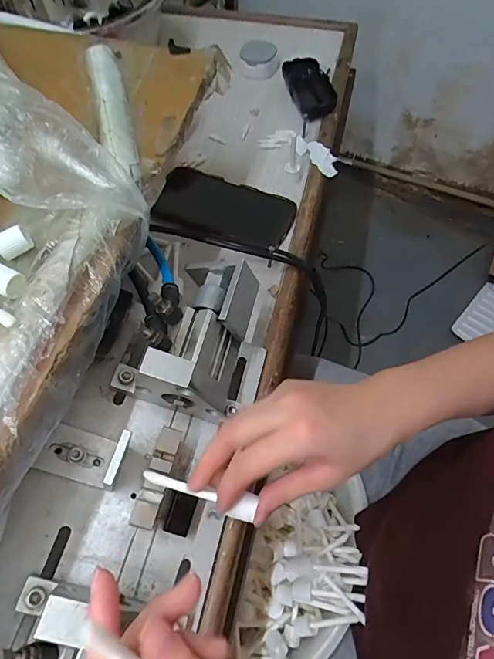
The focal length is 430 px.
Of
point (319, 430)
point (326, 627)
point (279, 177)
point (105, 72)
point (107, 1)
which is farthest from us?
point (107, 1)

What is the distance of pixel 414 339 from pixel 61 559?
1212 millimetres

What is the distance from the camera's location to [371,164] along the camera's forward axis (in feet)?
5.24

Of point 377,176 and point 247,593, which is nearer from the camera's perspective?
point 247,593

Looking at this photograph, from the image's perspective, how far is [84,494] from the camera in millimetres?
323

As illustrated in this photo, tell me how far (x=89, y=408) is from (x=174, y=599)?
18.9 cm

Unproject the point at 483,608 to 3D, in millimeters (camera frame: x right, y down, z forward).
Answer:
(120, 142, 221)

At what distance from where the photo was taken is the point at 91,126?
36.8 centimetres

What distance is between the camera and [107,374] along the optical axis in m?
0.36

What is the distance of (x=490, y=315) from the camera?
128.3cm

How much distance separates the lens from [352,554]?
1.591ft

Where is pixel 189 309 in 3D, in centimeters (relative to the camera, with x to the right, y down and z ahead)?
(-4.5, -1.5, 34.2)

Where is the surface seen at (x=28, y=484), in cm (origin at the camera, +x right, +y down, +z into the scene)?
(-15.7, 11.1, 31.1)

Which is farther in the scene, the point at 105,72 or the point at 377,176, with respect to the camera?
the point at 377,176

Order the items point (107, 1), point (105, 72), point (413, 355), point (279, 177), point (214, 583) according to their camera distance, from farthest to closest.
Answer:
1. point (413, 355)
2. point (107, 1)
3. point (279, 177)
4. point (105, 72)
5. point (214, 583)

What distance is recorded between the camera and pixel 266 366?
41.0 centimetres

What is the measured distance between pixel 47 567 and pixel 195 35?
2.495 feet

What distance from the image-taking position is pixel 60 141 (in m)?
0.29

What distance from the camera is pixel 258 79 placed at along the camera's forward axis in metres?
0.65

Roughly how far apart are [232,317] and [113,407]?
0.12m

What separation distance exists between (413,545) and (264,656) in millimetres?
248

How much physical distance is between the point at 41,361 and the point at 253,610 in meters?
0.40

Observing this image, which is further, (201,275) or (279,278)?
(279,278)
